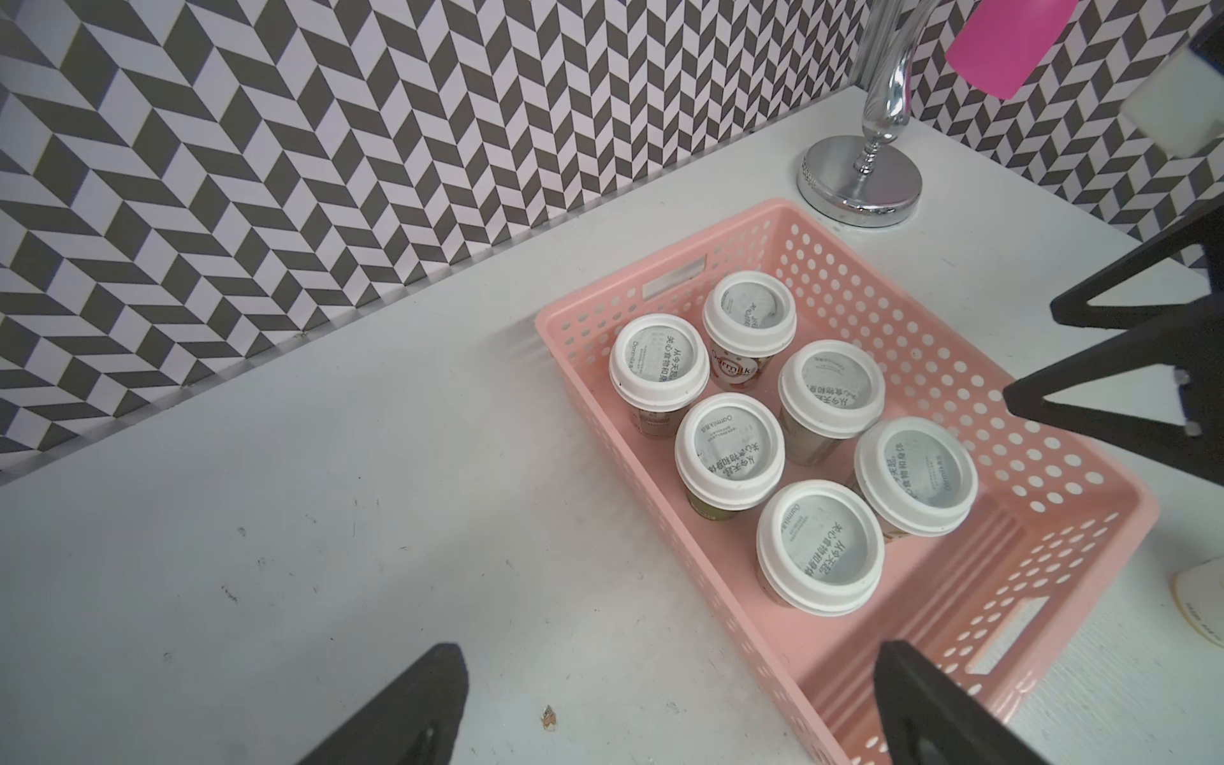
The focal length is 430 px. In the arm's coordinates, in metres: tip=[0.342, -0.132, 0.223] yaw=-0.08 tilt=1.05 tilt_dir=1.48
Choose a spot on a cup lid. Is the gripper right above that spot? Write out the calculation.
Cup lid: pixel (915, 471)
Where the gripper would land: (644, 687)
Gap right in the image ≈ 0.175 m
Gap up in the image ≈ 0.110 m
Image right, in the arm's axes = (cos(yaw), sin(yaw)) = (cos(-0.08), sin(-0.08)) = (0.997, -0.080)
Image up, in the arm's axes = (-sin(yaw), cos(yaw)) = (0.080, 0.997)
Move = gap right * image right + gap up * image up = 0.175 * (0.997, -0.080) + 0.110 * (0.080, 0.997) = (0.183, 0.096) m
Goal = tip + move = (0.342, -0.132) + (0.183, 0.096) = (0.525, -0.036) m
Distance to move = sqrt(0.183^2 + 0.096^2) = 0.207 m
Lined up (within 0.02 m)? 0.207 >= 0.02, so no
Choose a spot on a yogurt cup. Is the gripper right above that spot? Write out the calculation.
Yogurt cup: pixel (728, 439)
Where the gripper would land: (644, 687)
Gap right in the image ≈ 0.056 m
Gap up in the image ≈ 0.128 m
Image right, in the arm's axes = (cos(yaw), sin(yaw)) = (cos(-0.08), sin(-0.08)) = (0.997, -0.080)
Image up, in the arm's axes = (-sin(yaw), cos(yaw)) = (0.080, 0.997)
Move = gap right * image right + gap up * image up = 0.056 * (0.997, -0.080) + 0.128 * (0.080, 0.997) = (0.066, 0.123) m
Goal = tip + move = (0.342, -0.132) + (0.066, 0.123) = (0.408, -0.009) m
Distance to move = sqrt(0.066^2 + 0.123^2) = 0.140 m
Lined up (within 0.02 m)? 0.140 >= 0.02, so no
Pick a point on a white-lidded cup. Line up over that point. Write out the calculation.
White-lidded cup: pixel (830, 380)
Where the gripper would land: (644, 687)
Gap right in the image ≈ 0.135 m
Gap up in the image ≈ 0.176 m
Image right, in the arm's axes = (cos(yaw), sin(yaw)) = (cos(-0.08), sin(-0.08)) = (0.997, -0.080)
Image up, in the arm's axes = (-sin(yaw), cos(yaw)) = (0.080, 0.997)
Move = gap right * image right + gap up * image up = 0.135 * (0.997, -0.080) + 0.176 * (0.080, 0.997) = (0.149, 0.165) m
Goal = tip + move = (0.342, -0.132) + (0.149, 0.165) = (0.491, 0.033) m
Distance to move = sqrt(0.149^2 + 0.165^2) = 0.222 m
Lined up to begin with (within 0.02 m)? 0.222 >= 0.02, so no
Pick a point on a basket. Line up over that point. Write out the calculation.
Basket: pixel (988, 593)
Where the gripper would land: (644, 687)
Gap right in the image ≈ 0.237 m
Gap up in the image ≈ 0.052 m
Image right, in the arm's axes = (cos(yaw), sin(yaw)) = (cos(-0.08), sin(-0.08)) = (0.997, -0.080)
Image up, in the arm's axes = (-sin(yaw), cos(yaw)) = (0.080, 0.997)
Move = gap right * image right + gap up * image up = 0.237 * (0.997, -0.080) + 0.052 * (0.080, 0.997) = (0.240, 0.033) m
Goal = tip + move = (0.342, -0.132) + (0.240, 0.033) = (0.582, -0.099) m
Distance to move = sqrt(0.240^2 + 0.033^2) = 0.242 m
Lined up to begin with (within 0.02 m)? 0.242 >= 0.02, so no
